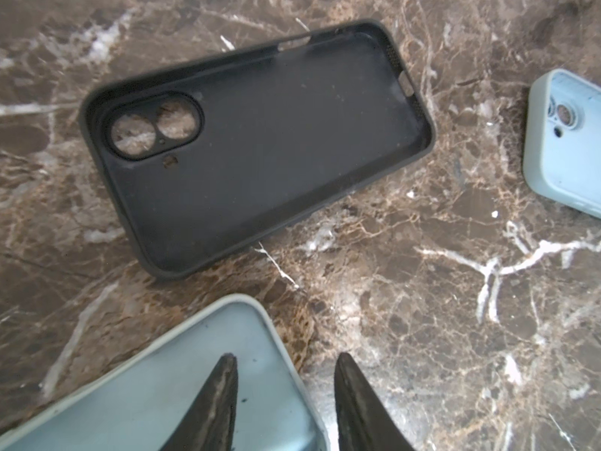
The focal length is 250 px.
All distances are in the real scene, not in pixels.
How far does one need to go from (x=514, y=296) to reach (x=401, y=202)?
81mm

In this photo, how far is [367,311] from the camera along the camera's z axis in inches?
4.74

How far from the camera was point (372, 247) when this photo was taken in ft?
0.41

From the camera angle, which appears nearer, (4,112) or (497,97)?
(4,112)

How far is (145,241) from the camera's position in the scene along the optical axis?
0.312ft

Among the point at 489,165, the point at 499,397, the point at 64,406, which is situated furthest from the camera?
the point at 489,165

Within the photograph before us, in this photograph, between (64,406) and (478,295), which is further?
(478,295)

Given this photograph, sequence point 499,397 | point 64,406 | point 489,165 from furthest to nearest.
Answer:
point 489,165 → point 499,397 → point 64,406

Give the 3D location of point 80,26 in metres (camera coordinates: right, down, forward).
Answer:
(-0.094, -0.079, 0.102)

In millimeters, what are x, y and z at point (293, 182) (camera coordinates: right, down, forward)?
(-4, -19, 116)

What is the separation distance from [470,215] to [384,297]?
0.224ft

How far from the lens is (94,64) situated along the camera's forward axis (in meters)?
0.10

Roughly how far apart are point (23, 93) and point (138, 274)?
0.08 metres

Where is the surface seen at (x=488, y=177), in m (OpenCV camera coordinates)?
(0.108, -0.026, 0.153)

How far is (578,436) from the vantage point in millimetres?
144

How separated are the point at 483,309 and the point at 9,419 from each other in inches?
8.01

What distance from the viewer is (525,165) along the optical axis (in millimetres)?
160

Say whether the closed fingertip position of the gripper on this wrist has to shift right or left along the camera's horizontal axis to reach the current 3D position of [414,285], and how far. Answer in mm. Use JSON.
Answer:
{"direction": "right", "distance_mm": 63}

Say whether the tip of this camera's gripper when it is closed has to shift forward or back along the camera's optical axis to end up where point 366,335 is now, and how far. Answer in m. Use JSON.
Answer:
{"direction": "forward", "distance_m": 0.025}

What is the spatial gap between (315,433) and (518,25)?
26.1 cm

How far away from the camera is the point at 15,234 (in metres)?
0.09

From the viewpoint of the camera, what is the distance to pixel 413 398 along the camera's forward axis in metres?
0.12

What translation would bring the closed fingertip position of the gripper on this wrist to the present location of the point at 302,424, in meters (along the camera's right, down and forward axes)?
(0.007, 0.026, 0.011)

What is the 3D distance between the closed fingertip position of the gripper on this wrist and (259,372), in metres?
0.01

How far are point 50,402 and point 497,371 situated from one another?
0.641 feet

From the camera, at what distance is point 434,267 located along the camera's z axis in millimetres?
134

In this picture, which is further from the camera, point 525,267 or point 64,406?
point 525,267
